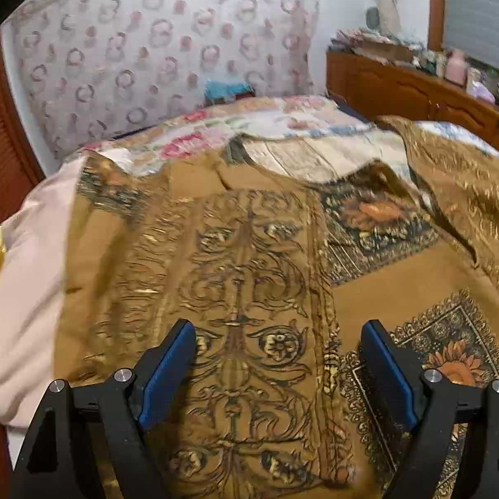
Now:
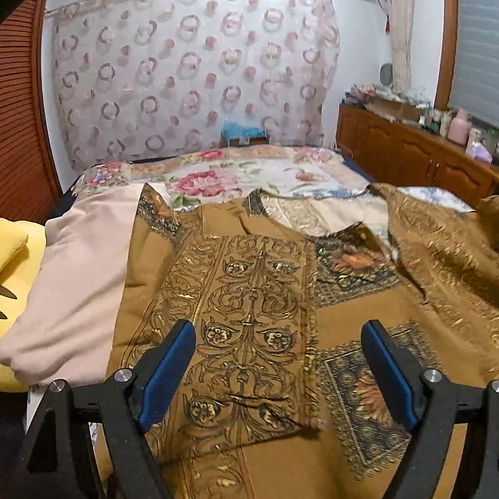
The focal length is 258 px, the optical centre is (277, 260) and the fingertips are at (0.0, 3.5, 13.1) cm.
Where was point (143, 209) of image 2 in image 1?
[83, 182]
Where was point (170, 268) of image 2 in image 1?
[125, 254]
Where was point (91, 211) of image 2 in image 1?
[41, 199]
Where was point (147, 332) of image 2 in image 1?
[88, 362]
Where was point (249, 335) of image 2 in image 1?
[237, 341]
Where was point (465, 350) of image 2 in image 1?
out of view
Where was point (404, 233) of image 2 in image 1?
[429, 173]
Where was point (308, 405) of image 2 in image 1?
[333, 448]
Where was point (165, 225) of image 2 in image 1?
[116, 197]
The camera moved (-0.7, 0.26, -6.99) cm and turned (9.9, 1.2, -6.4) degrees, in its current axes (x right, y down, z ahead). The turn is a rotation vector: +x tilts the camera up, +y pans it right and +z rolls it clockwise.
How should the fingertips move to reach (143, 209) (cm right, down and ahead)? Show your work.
In image 1: (83, 182)
Lens distortion: too large to triangulate
Depth by eye ≈ 21.0 cm
Right of the camera ≈ -12.3 cm
Down from the camera ≈ -4.7 cm
From the fingertips = (right, down, depth) − fingertips = (-12.3, -4.7, 21.0) − (0.0, 3.5, 13.1) = (-12.3, -8.2, 7.9) cm
Is that point where the fingertips would close? no
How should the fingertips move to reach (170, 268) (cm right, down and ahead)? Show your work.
In image 1: (125, 254)
Lens distortion: too large to triangulate
Depth by eye ≈ 20.6 cm
Right of the camera ≈ -9.1 cm
Down from the camera ≈ 0.7 cm
From the fingertips = (right, down, depth) − fingertips = (-9.1, 0.7, 20.6) − (0.0, 3.5, 13.1) = (-9.1, -2.8, 7.5) cm
Is that point where the fingertips would close? no
